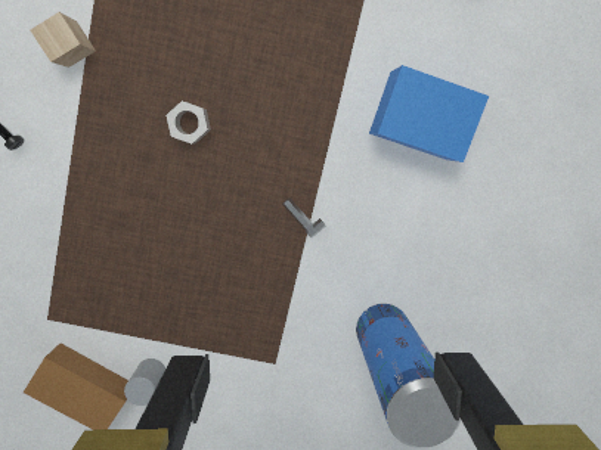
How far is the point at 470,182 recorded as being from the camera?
1.272 feet

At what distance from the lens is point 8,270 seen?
1.283 ft

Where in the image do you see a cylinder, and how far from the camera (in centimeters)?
(143, 381), 38.3 centimeters

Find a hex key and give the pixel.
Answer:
(303, 220)

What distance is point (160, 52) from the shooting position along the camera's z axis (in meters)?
0.352

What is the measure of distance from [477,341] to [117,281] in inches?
14.30

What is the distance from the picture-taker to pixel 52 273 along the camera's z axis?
393 mm

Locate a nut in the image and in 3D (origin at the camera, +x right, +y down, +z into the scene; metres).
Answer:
[176,127], at (-0.108, -0.085, 0.351)

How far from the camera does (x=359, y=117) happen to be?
37.1 centimetres

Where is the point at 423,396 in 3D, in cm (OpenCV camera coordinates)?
(8.3, 11.5, 28.3)

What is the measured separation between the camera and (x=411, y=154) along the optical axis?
380mm

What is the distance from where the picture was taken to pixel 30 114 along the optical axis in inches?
14.17

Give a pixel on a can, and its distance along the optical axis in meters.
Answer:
(403, 378), 0.292 meters

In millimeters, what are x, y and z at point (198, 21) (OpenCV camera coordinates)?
(-89, -178, 347)

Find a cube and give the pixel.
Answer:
(62, 40)

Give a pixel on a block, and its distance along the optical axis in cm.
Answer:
[428,114], 33.4 cm

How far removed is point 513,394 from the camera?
0.440 meters
